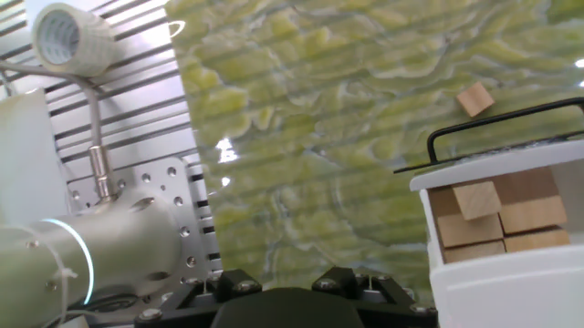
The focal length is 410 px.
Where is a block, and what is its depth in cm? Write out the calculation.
Pixel: (477, 197)
Edge pixels: (474, 183), (481, 216)
Size in pixels = √((481 - 474)² + (216 - 183)²) = 34 px
True size ≈ 2.7 cm
Distance from the camera = focal length × true size / size in pixels = 410 × 2.7 / 34 = 32.6 cm
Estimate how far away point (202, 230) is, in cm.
61.2
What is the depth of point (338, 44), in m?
0.54
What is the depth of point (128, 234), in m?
0.54
